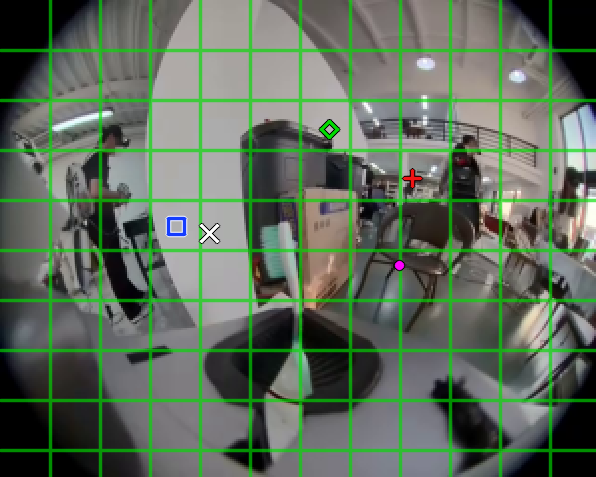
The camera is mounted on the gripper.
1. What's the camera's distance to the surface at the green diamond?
1.76 meters, roughly.
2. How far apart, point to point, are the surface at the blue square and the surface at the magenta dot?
~0.85 meters
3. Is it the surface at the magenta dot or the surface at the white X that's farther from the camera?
The surface at the magenta dot, it's more distant.
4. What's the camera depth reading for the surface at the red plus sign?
4.11 meters, roughly.
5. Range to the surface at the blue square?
0.27 meters or so.
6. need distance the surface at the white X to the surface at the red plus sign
Somewhere around 6.15 meters.
